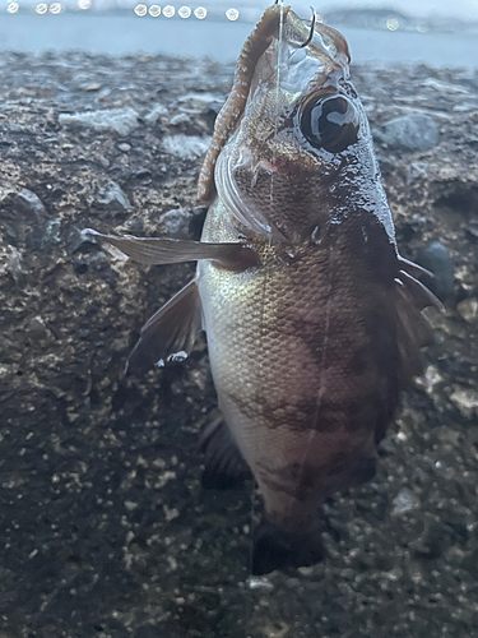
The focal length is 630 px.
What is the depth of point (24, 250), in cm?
21.5
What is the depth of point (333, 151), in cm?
18.5
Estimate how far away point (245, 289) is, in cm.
18.8
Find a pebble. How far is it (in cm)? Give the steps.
Location: (105, 119)
Edges: (59, 119), (138, 121)
Size in the image = √((138 - 59)² + (121 - 119)²) = 79 px
Real size ≈ 3.2 cm
Distance = focal length · real size / size in the image = 630 · 3.2 / 79 = 25.5 cm
